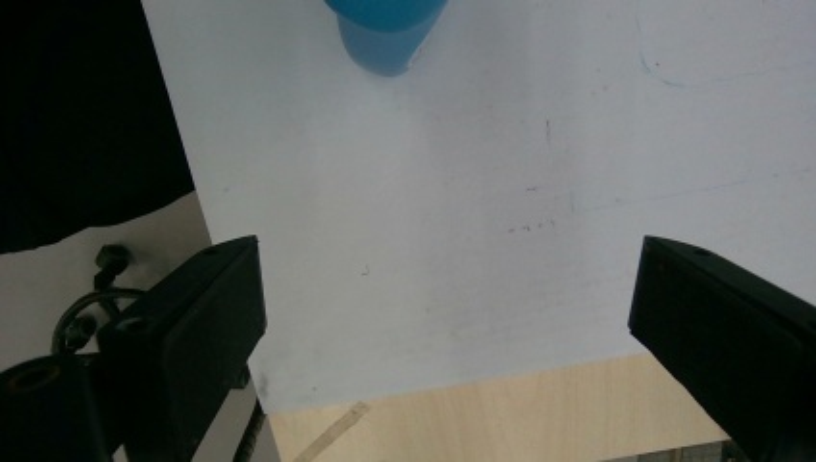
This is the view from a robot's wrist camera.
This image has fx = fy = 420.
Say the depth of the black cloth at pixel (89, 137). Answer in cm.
The estimated depth of the black cloth at pixel (89, 137) from the camera is 36.9 centimetres.
